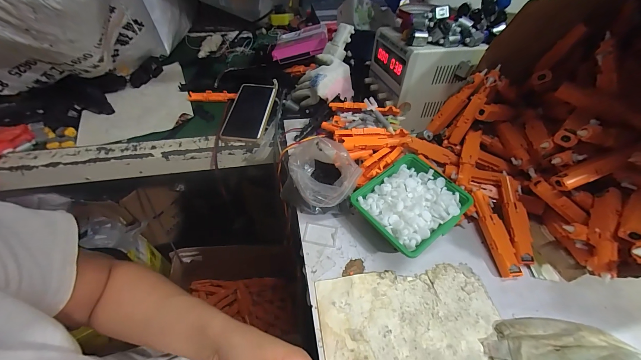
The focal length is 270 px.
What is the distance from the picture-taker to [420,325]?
0.308 meters

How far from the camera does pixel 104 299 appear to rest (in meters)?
0.294

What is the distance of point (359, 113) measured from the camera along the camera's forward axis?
1.476 ft

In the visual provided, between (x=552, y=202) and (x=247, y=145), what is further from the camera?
(x=247, y=145)

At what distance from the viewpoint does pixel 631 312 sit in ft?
1.062

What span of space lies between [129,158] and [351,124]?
15.08 inches

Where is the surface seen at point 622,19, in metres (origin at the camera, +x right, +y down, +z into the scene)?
(0.394, -0.210, 0.354)

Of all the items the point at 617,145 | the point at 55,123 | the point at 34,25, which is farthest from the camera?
the point at 55,123

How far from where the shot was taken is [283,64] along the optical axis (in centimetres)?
62.6

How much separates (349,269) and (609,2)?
471 millimetres

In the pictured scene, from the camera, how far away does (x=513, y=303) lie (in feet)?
1.075

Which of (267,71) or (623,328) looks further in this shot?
(267,71)

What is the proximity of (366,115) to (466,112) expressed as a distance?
0.517 ft

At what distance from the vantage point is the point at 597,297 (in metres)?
0.333

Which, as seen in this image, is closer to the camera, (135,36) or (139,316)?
(139,316)

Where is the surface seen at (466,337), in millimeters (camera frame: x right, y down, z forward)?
(163, 176, 303)

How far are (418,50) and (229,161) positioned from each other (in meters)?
0.368

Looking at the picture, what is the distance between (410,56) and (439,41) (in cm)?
5.0

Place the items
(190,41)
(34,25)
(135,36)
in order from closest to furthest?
1. (34,25)
2. (135,36)
3. (190,41)

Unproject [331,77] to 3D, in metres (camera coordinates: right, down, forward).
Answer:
(0.021, -0.188, 0.498)

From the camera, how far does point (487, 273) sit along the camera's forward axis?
0.349m

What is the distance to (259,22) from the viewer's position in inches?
30.07

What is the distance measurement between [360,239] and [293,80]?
0.408 meters
